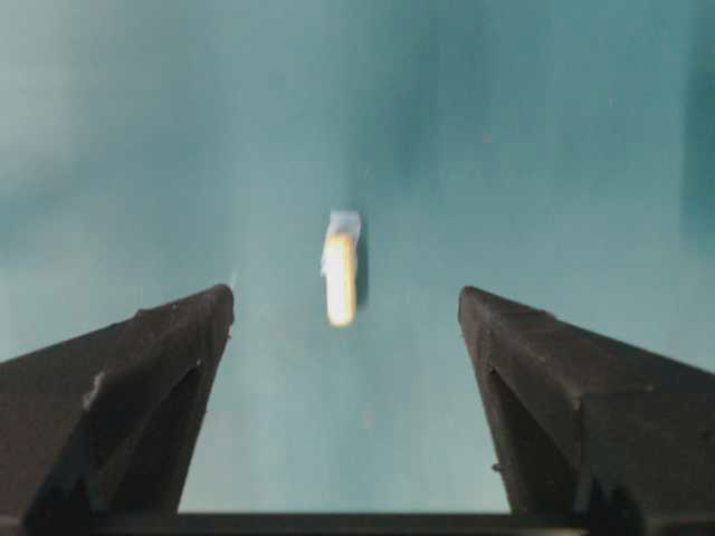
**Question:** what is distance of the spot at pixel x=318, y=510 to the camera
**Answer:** Its depth is about 0.254 meters.

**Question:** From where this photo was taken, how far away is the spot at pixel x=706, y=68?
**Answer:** About 0.204 meters from the camera.

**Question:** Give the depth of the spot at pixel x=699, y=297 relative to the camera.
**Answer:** 0.222 meters from the camera.

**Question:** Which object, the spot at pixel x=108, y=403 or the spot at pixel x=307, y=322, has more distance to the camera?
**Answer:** The spot at pixel x=307, y=322 is further away.

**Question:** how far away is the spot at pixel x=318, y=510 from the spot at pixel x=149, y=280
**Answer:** Somewhere around 0.099 meters.

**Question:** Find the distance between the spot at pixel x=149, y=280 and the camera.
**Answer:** Depth: 0.234 meters.

